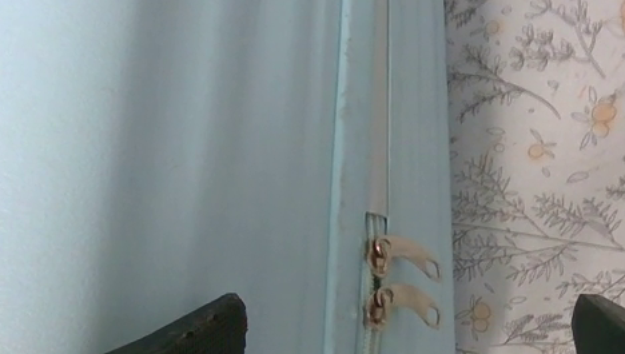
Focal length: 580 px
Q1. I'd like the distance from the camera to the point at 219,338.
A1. 13.2 centimeters.

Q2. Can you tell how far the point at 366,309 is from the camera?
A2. 20.2 centimeters.

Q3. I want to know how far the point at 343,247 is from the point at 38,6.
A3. 10.9 centimeters.

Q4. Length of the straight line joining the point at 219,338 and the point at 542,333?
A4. 21.7 centimeters.

